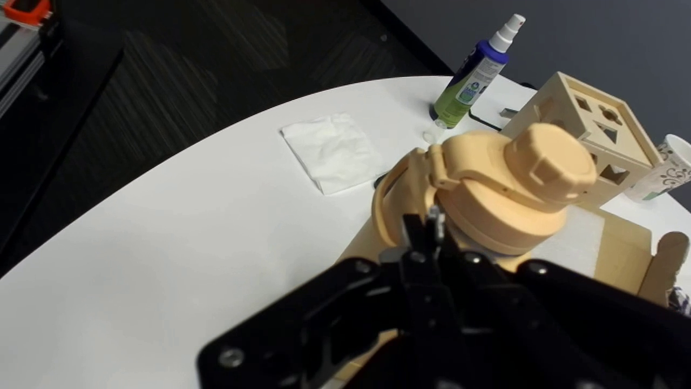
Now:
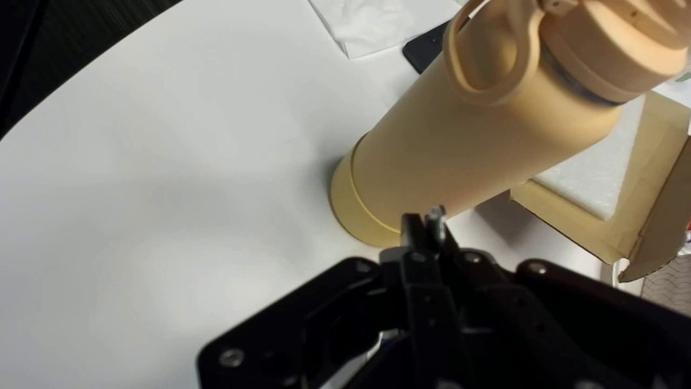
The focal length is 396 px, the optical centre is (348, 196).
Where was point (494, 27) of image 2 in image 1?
[405, 193]
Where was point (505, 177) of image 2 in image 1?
hidden
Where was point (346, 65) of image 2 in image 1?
[320, 201]
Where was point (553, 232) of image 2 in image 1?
hidden
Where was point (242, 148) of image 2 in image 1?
[216, 282]
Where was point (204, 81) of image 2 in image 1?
[188, 222]
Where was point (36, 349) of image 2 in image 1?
out of view
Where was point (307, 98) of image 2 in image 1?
[283, 232]
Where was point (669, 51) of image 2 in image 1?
[545, 215]
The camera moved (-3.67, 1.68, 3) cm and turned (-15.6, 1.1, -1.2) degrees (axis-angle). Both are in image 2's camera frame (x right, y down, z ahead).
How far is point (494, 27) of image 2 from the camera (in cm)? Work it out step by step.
Same point in image 1: (405, 193)
Lens distortion: small
With the camera's turn undone = (405, 193) rotated by (15.6, -1.1, 1.2) degrees = (401, 84)
Disparity in x = 401 - 494 = -93 px
Pixels from centre = 401 - 348 = 53 px
Depth = (focal length * move right - pixels from centre * move ahead) / disparity = (396 * (-3.67) - 53 * 3) / (-93) = (-1453.32 - 159) / (-93) = -1612.32 / (-93) = 17.3 cm
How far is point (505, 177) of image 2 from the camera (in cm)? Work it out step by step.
Same point in image 1: hidden, so can't triangulate
Depth ≈ 21.6 cm
